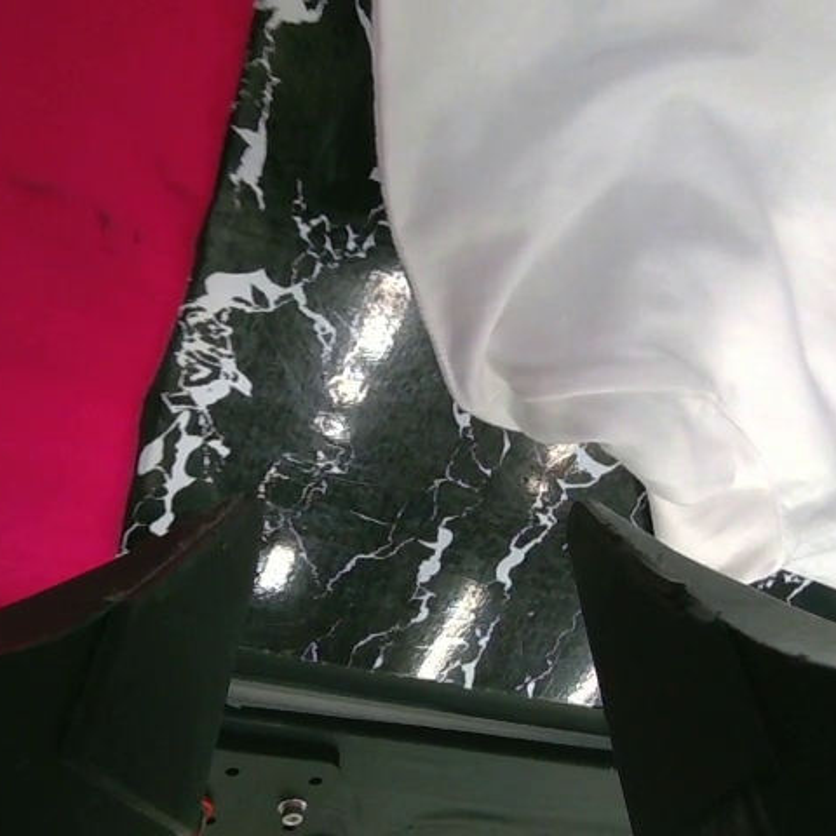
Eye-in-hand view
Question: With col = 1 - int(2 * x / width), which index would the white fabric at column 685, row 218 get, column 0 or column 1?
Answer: column 0

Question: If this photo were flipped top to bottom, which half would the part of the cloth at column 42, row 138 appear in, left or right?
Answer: left

